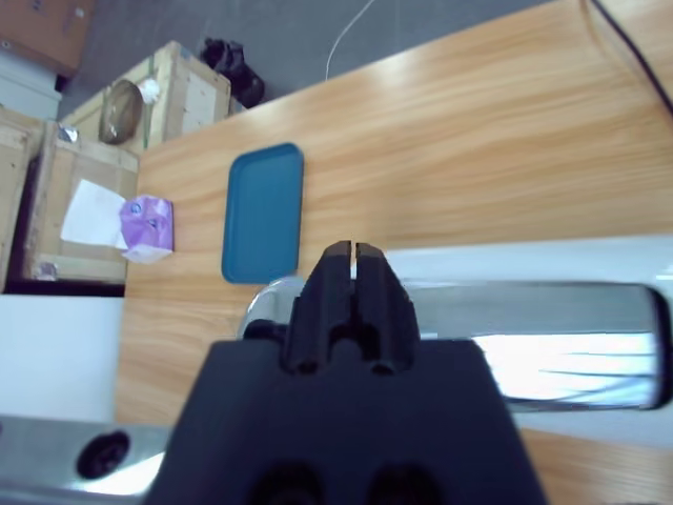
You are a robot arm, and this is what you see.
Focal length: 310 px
How far off is the spot at pixel (265, 28) from whoever took this picture? The depth is 1769 millimeters.
Identify whichever of the spot at pixel (536, 172) and the spot at pixel (385, 27) lies farther from the camera. Probably the spot at pixel (385, 27).
Need depth of the spot at pixel (570, 201) from the camera. Approximately 320 millimeters.
Judging by depth only, is the spot at pixel (319, 28) nearer to the viewer than the spot at pixel (611, 96)? Yes or no? no
For this image, determine the depth of the spot at pixel (95, 174). Close to 933 millimeters.
how far is it the spot at pixel (95, 174) to the spot at pixel (570, 201) Estimated: 1181 millimeters.
